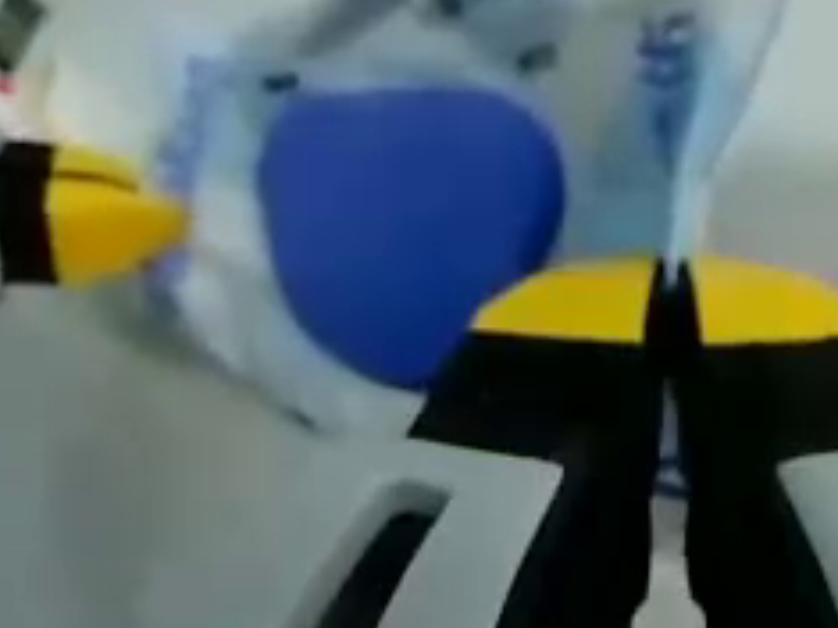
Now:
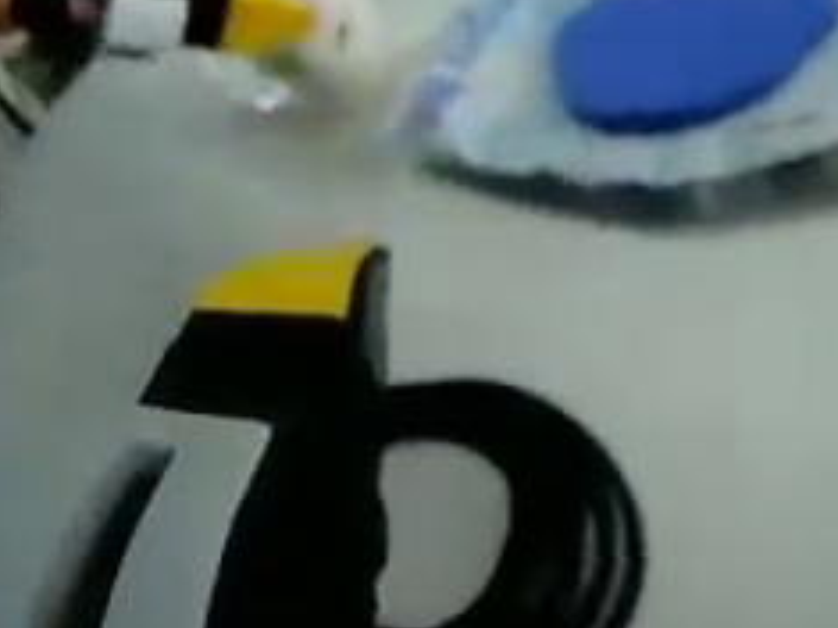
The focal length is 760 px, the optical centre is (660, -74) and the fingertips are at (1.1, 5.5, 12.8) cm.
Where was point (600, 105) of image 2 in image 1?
[314, 305]
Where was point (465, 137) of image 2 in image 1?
[208, 324]
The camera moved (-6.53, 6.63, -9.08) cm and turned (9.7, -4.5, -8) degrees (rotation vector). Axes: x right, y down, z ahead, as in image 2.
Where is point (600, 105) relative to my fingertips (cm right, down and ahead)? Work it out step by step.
Same point in image 1: (314, 305)
Lens distortion: too large to triangulate
Depth by eye ~ 24.2 cm
Right of the camera = (x - centre x) * depth / focal length = (600 - 660) * 24.2 / 760 = -1.9 cm
Down from the camera = (y - centre y) * depth / focal length = (105 - (-74)) * 24.2 / 760 = 5.7 cm
From the fingertips = (right, down, depth) - fingertips = (-1.9, 5.7, 24.2) - (1.1, 5.5, 12.8) = (-3.0, 0.2, 11.4) cm
Between the fingers? no
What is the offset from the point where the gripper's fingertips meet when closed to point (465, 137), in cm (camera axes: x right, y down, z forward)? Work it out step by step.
Same point in image 1: (208, 324)
Lens distortion: too large to triangulate
Depth by eye ~ 25.8 cm
Right of the camera ~ -7.0 cm
Down from the camera ~ 7.5 cm
From the fingertips = (right, down, depth) - fingertips = (-7.0, 7.5, 25.8) - (1.1, 5.5, 12.8) = (-8.1, 2.0, 13.0) cm
Between the fingers? no
